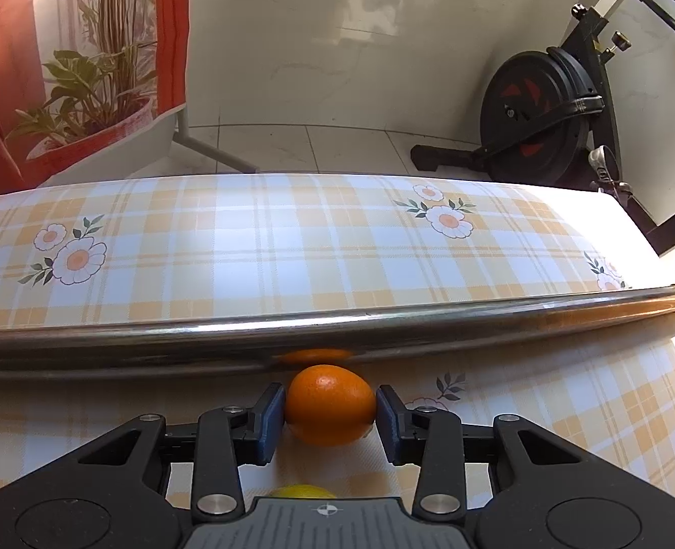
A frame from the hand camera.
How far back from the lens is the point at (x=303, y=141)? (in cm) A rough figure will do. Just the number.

120

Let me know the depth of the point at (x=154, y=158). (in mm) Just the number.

938

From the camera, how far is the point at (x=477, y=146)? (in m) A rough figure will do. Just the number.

1.39

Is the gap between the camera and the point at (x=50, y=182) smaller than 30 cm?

Nope.

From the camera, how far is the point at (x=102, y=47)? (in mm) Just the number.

570

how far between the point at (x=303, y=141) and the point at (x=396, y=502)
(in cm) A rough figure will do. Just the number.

125

